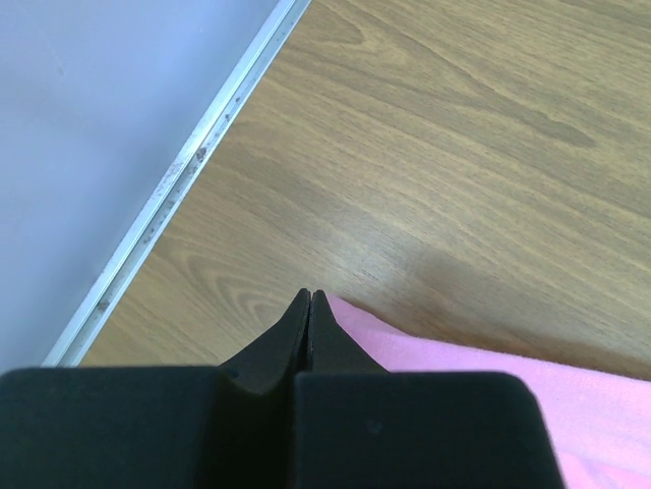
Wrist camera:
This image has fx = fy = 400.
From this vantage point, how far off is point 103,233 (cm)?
26.6 cm

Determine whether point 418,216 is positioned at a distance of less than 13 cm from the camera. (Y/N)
N

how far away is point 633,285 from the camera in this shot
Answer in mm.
188 mm

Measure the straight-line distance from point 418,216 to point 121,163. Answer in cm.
18.7 cm

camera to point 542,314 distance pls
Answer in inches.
7.7 in

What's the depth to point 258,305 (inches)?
8.8 in

